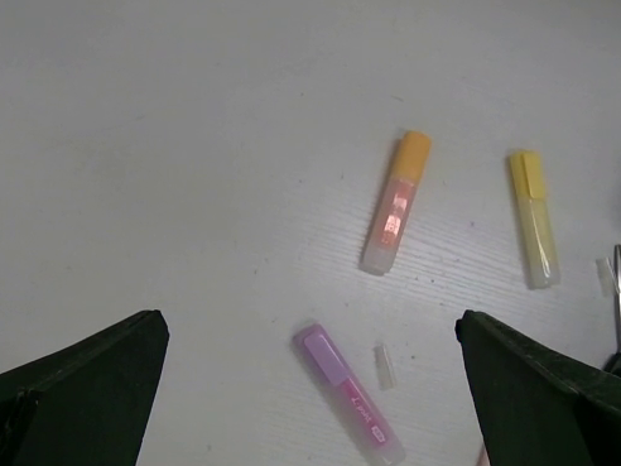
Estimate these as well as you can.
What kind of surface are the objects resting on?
They are resting on a plain, pale grey or white flat surface.

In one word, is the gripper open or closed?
Open

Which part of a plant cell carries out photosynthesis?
The chloroplast

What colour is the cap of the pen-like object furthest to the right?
Yellow

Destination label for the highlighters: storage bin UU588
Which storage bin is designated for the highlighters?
Storage bin UU588

Find how much deeper the spot at pixel (x=600, y=124) is than the spot at pixel (x=492, y=446) in this image. Answer in centimetres. A rough figure will do.
34 cm

Which is farther away in this picture, the spot at pixel (x=523, y=359) or the spot at pixel (x=299, y=369)?
The spot at pixel (x=299, y=369)

